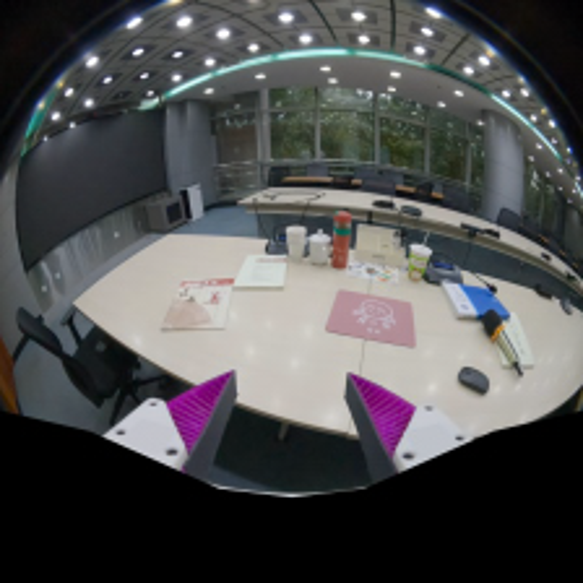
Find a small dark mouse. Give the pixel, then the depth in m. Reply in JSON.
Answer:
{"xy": [472, 378], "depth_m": 0.396}

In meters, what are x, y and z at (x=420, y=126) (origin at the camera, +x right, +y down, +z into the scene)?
(3.055, -3.913, 3.607)

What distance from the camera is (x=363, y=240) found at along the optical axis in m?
0.964

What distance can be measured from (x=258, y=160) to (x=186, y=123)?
2078 mm

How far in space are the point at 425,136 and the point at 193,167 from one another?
5.525 m

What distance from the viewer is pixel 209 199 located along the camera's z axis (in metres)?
5.136

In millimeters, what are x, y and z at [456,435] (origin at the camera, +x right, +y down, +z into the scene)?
(72, 64, 62)

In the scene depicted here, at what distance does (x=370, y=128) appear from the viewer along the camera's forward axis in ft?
13.182

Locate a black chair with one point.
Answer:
(89,368)

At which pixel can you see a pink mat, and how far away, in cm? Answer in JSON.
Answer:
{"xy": [370, 318], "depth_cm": 64.4}

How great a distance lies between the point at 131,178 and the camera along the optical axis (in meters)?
2.988

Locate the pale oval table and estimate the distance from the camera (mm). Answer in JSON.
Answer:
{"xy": [287, 365], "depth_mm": 519}

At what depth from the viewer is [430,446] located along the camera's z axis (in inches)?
2.44

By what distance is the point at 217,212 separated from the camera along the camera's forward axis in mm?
4734

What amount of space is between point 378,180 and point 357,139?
2757 mm

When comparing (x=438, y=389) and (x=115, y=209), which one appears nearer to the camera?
(x=438, y=389)

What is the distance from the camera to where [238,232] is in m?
3.445

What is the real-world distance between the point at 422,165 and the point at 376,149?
1241 millimetres

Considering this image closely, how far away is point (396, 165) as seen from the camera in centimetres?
440.9

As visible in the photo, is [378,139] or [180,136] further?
[378,139]

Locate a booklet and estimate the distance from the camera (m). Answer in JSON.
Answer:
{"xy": [199, 305], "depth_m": 0.713}

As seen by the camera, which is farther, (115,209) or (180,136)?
(180,136)
